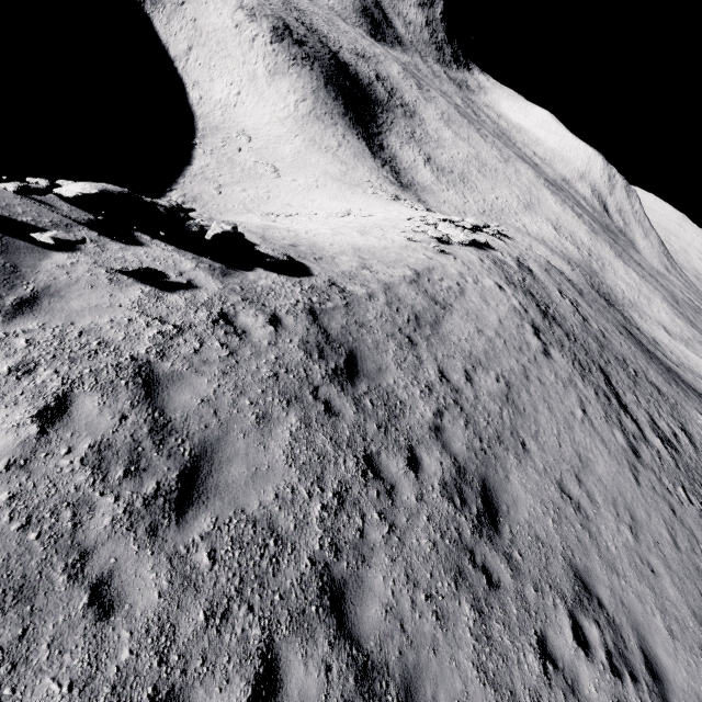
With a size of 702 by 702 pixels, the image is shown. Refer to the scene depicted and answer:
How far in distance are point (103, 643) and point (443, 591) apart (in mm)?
4548

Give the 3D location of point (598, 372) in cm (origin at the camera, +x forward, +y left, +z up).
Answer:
(1645, -1159, -100)

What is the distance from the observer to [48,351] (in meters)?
5.17

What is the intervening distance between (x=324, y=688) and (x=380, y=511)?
2348 mm

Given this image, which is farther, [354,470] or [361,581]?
[354,470]

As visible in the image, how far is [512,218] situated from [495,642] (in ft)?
289

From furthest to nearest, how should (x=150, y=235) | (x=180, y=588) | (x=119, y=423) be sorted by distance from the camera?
1. (x=150, y=235)
2. (x=119, y=423)
3. (x=180, y=588)

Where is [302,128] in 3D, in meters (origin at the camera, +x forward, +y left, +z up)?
(60.62, 8.43, 38.36)

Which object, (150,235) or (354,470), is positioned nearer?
(354,470)

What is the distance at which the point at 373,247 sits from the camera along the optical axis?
16984 millimetres

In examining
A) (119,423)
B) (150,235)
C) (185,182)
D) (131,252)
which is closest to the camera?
(119,423)

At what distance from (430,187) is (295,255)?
71900 mm

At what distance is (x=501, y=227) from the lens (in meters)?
29.9

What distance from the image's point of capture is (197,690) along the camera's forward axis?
3.56 meters

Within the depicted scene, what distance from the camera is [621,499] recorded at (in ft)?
33.3

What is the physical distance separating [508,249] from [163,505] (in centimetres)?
2640

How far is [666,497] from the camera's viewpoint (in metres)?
11.7

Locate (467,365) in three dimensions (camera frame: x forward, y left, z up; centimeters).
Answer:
(1062, -354, -45)

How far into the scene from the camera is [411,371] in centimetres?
905

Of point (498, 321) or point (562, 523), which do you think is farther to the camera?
point (498, 321)

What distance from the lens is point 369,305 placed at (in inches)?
404

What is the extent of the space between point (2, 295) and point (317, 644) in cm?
705

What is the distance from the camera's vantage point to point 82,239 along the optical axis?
6410 millimetres
